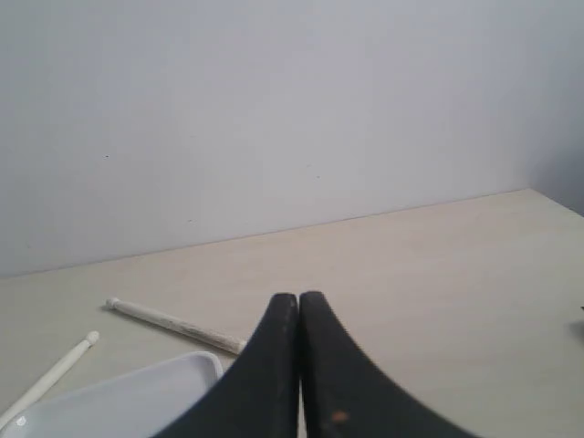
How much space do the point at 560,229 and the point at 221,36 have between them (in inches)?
20.86

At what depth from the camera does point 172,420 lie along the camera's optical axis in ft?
1.30

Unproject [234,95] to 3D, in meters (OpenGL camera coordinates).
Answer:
(-0.081, 0.151, -0.639)

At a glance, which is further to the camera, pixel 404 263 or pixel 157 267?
pixel 157 267

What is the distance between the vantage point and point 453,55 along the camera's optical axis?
65.1cm

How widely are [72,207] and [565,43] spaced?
2.516 feet

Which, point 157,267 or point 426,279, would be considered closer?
point 426,279

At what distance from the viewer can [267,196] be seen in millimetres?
709

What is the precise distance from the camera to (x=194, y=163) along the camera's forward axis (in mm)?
674

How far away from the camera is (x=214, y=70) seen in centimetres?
62.1

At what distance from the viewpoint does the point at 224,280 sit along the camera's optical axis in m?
0.62

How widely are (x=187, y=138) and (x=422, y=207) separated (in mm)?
397

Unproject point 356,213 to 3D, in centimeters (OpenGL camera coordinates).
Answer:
(10.8, -2.0, -74.3)

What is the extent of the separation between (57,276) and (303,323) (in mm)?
711

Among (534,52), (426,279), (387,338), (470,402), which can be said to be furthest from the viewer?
(534,52)

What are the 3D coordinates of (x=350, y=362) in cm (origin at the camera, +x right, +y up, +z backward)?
(1.1, -2.9, -8.2)

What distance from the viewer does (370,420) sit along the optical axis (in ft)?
0.21

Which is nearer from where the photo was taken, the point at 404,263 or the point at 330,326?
the point at 330,326

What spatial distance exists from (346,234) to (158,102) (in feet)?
1.11

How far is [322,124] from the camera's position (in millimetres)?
671

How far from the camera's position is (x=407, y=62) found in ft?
2.12

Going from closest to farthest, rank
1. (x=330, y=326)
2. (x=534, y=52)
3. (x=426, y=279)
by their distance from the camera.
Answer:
(x=330, y=326) < (x=426, y=279) < (x=534, y=52)

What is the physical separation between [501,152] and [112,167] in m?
0.60
